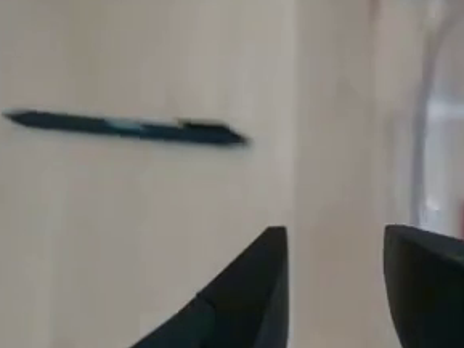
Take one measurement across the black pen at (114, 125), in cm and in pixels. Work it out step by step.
Actual span: about 14.2 cm
Endpoints: (8, 118), (242, 135)
Span in pixels = sqrt((242 - 8)^2 + (135 - 118)^2) = 235 px
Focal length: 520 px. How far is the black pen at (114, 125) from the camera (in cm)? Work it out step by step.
Depth = focal length * actual span / span in pixels = 520 * 14.2 / 235 = 31.4 cm
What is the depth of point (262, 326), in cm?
6.6
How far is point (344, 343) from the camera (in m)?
0.309
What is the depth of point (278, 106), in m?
0.322
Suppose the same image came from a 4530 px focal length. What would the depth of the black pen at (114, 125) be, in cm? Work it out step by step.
Depth = focal length * actual span / span in pixels = 4530 * 14.2 / 235 = 273.7 cm
